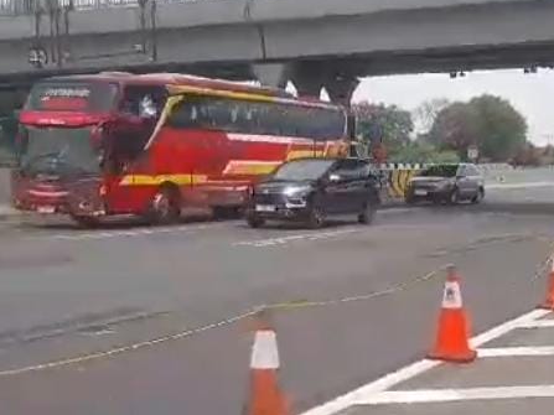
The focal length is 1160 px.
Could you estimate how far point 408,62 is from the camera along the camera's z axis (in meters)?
45.5

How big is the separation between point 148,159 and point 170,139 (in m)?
1.06

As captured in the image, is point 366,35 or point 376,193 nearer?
point 376,193

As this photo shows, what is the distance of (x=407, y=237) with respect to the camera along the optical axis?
25067mm

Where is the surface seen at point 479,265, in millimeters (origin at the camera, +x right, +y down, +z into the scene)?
(3261, 940, 18598)

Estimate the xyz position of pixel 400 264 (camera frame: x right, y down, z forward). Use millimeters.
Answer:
(2007, 923, 18727)

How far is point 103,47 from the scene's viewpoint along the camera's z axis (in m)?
44.3

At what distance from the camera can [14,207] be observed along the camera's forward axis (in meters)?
31.4

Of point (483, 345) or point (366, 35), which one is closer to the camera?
point (483, 345)

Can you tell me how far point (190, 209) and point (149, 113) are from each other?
4.65 m

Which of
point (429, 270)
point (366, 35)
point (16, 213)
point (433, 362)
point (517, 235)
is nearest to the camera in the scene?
point (433, 362)

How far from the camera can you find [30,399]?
8.08 m

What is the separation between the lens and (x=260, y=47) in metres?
41.1

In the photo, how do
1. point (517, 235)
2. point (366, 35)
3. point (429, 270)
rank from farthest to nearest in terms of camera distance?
point (366, 35) → point (517, 235) → point (429, 270)

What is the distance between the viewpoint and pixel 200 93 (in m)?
31.2

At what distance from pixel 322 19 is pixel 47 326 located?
1146 inches

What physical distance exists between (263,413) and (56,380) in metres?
2.29

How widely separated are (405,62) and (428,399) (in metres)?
38.2

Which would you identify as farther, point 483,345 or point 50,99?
point 50,99

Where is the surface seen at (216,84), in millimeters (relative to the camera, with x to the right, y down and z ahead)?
(-1659, -3372, 32175)

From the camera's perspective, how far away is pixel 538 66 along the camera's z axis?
1830 inches

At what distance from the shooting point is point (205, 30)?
138 feet

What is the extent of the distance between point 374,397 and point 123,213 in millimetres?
20593
